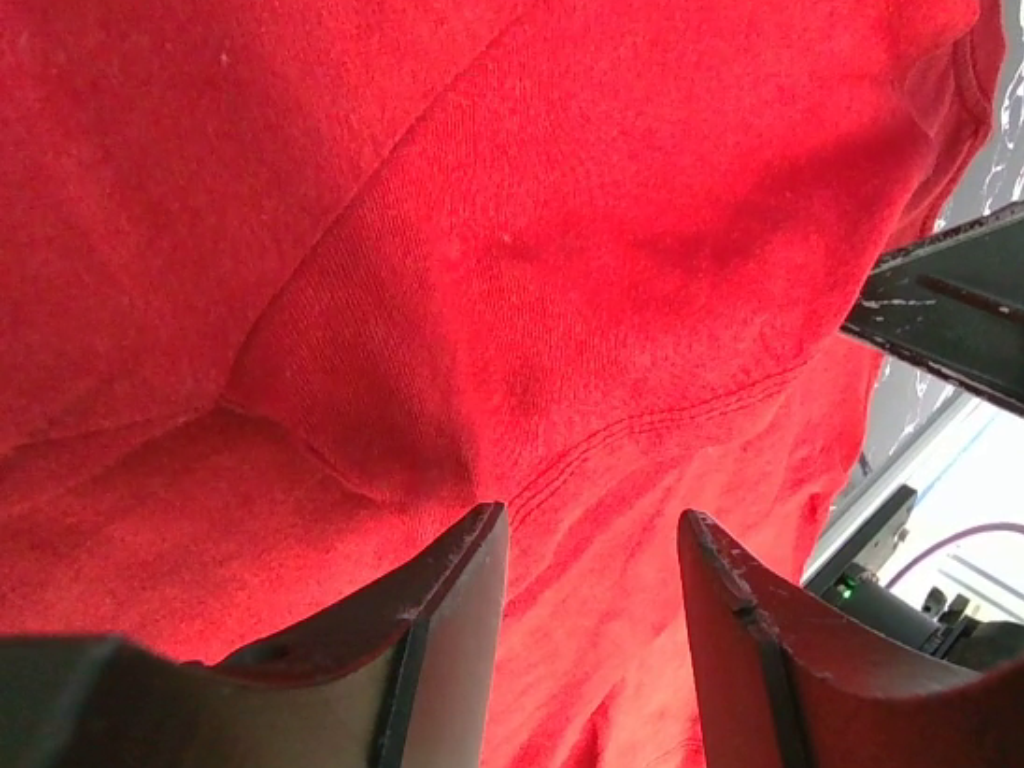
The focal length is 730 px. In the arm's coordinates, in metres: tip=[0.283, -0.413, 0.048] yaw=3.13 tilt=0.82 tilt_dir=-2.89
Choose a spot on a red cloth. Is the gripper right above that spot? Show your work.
Red cloth: pixel (376, 253)
Spot straight below the gripper: (500, 455)
Error right in the image: about -0.022 m
Error up in the image: about 0.057 m
Image right, in the arm's axes = (cos(yaw), sin(yaw)) = (cos(3.13), sin(3.13)) = (-1.000, 0.012)
Image up, in the arm's axes = (-sin(yaw), cos(yaw)) = (-0.012, -1.000)
Move = error right * image right + error up * image up = -0.022 * (-1.000, 0.012) + 0.057 * (-0.012, -1.000) = (0.021, -0.057) m
New position = tip + move = (0.283, -0.413) + (0.021, -0.057) = (0.304, -0.470) m
Length of the move = sqrt(0.021^2 + (-0.057)^2) = 0.061 m
Lined up (within 0.02 m)? 0.061 >= 0.02, so no
